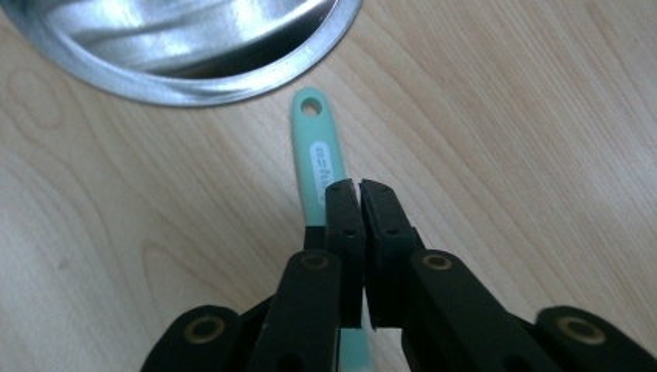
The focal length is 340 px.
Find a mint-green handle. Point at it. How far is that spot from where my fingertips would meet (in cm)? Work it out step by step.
Where the fingertips would meet: pixel (354, 205), depth ≈ 11.2 cm
Mint-green handle: pixel (318, 155), depth ≈ 12.8 cm
Forward = object depth - fingertip depth = 12.8 - 11.2 = 1.6 cm
Right of the fingertips ≈ -1.2 cm
Down from the fingertips ≈ -1.8 cm
Total distance = sqrt(forward^2 + right^2 + down^2) = sqrt(1.6^2 + (-1.2)^2 + (-1.8)^2) = 2.7 cm
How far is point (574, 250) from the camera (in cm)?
14.5
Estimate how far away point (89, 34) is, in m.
0.12
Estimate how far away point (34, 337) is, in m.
0.11
